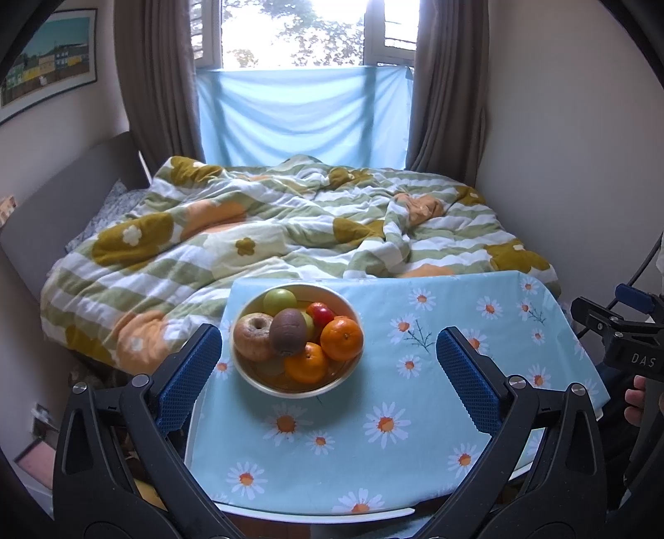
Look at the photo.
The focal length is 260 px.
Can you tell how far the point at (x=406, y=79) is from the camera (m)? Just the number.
1.241
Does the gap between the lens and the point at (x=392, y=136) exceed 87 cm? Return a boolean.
True
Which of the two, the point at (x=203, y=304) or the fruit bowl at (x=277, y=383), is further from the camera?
point at (x=203, y=304)
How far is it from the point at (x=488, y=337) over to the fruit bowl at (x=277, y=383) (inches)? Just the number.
14.5
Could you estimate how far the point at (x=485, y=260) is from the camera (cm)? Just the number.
72.2
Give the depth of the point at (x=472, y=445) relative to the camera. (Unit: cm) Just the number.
24.0
